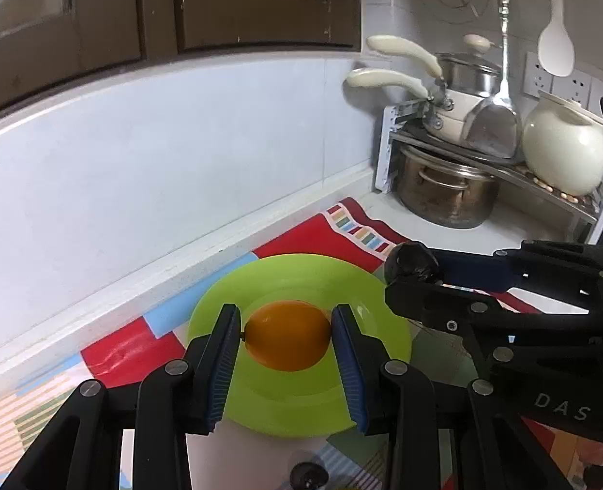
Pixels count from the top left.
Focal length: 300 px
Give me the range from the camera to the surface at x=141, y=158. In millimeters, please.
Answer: 233 mm.
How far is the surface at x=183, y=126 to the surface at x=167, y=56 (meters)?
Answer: 0.099 m.
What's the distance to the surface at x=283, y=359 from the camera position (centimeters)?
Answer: 11.6 cm.
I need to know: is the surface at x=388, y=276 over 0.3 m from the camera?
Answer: No.
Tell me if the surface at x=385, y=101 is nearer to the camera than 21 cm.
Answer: No.
